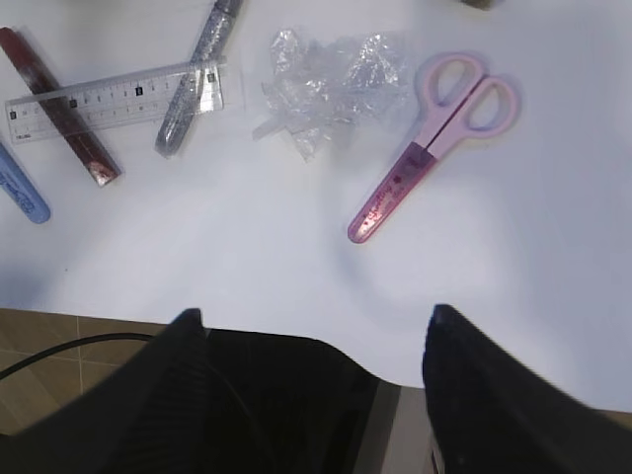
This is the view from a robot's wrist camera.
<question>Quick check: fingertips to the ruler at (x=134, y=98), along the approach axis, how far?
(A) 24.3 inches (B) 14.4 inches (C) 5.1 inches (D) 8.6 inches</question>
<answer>D</answer>
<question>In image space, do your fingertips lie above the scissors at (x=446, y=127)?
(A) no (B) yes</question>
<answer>A</answer>
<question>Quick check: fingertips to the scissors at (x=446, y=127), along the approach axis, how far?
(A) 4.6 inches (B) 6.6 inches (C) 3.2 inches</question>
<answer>B</answer>
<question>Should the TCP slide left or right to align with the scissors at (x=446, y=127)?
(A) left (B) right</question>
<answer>B</answer>
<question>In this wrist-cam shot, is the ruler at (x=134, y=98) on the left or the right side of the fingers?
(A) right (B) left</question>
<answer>B</answer>
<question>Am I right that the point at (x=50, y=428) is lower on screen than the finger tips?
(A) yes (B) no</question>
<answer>A</answer>
